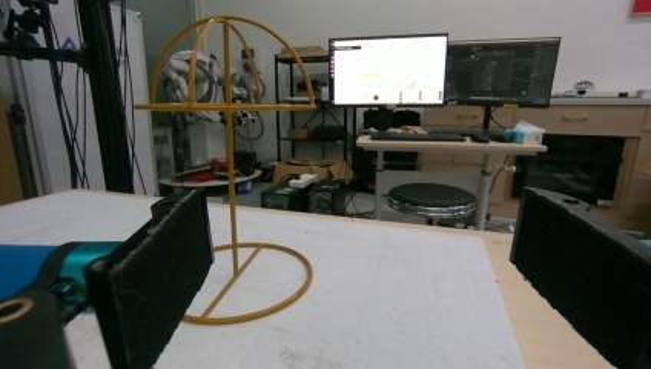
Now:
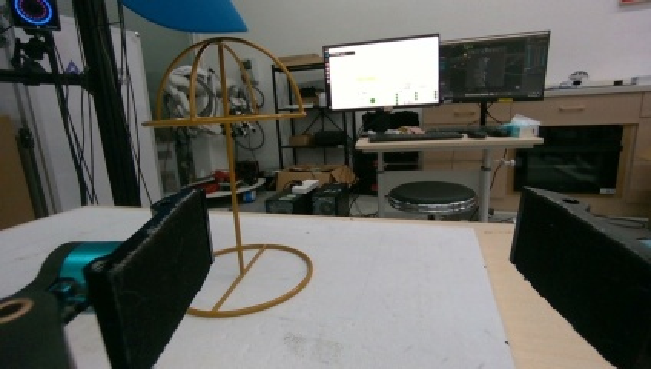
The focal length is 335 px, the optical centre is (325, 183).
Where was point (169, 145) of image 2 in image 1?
[166, 130]
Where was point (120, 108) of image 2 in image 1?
[117, 89]
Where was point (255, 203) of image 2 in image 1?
[250, 195]
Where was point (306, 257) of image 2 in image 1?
[305, 260]
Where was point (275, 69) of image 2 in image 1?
[278, 60]
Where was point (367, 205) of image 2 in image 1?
[364, 203]
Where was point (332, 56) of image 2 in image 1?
[338, 49]
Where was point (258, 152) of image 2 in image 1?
[256, 143]
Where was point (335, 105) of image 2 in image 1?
[338, 100]
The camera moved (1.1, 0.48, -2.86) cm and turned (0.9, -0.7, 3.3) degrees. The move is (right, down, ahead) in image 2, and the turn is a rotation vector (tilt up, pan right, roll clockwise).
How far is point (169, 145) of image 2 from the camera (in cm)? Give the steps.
Match in image 1: (166, 130)
Lens distortion: small
Without the rotation = (166, 130) rotated by (-0.9, 0.7, -3.3) degrees = (169, 145)
Disparity in x = 169 - 169 = 0 px, too small to triangulate
Depth ≈ 292.8 cm
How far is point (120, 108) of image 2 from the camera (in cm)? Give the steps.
Match in image 1: (117, 89)
Lens distortion: small
Without the rotation = (117, 89) rotated by (-0.9, 0.7, -3.3) degrees = (119, 107)
Disparity in x = 119 - 120 = -1 px, too small to triangulate
Depth ≈ 138.0 cm
